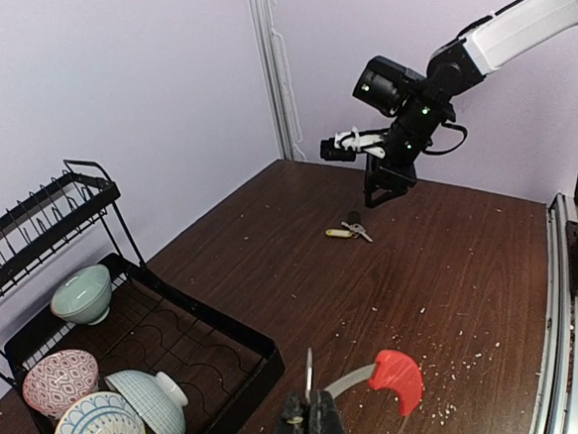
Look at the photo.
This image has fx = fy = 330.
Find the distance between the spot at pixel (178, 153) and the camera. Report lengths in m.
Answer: about 0.677 m
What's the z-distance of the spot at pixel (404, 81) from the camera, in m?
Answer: about 0.391 m
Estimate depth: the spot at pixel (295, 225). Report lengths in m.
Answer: about 0.655 m
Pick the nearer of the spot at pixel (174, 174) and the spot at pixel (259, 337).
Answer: the spot at pixel (259, 337)
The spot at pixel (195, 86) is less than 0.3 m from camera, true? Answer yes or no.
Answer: no
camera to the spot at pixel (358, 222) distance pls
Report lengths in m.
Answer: about 0.624 m
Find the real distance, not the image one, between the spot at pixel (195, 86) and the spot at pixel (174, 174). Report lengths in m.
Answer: about 0.199 m
